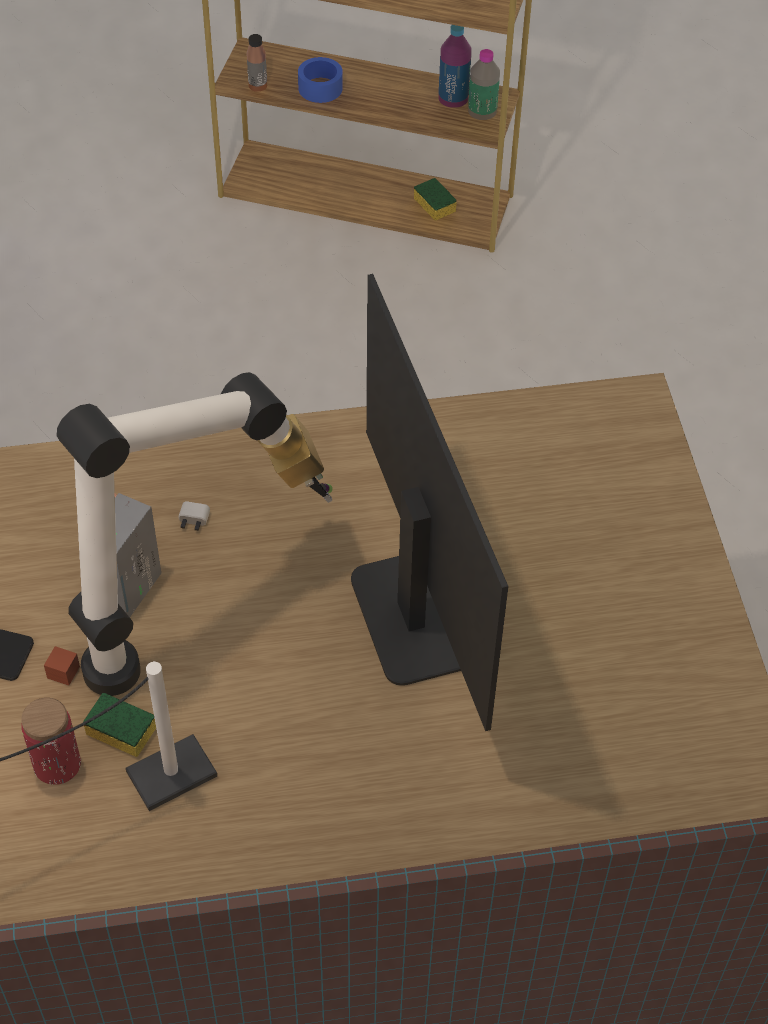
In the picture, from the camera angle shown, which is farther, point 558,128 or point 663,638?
point 558,128

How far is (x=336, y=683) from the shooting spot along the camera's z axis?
2.532 m

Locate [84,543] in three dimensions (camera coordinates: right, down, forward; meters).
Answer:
(-0.391, 0.041, 2.274)

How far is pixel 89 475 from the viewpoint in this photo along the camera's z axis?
2.138 metres

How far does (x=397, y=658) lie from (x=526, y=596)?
22.9 cm

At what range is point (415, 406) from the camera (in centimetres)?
230.9

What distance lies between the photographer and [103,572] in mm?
2314

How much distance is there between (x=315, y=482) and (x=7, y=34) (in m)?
2.590

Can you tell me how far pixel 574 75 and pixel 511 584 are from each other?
227.2cm

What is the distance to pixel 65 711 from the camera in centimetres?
234.3

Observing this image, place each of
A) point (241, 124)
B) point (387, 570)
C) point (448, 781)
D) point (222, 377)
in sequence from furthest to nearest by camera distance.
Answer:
point (241, 124) > point (222, 377) > point (387, 570) > point (448, 781)

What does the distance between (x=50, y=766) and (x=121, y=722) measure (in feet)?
0.401

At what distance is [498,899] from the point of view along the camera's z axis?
6.812ft

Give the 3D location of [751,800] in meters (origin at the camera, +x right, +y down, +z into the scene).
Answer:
(0.511, 0.401, 2.426)

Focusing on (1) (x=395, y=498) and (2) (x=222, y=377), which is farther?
(2) (x=222, y=377)

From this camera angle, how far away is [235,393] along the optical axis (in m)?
2.316

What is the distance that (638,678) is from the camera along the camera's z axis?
2544 mm
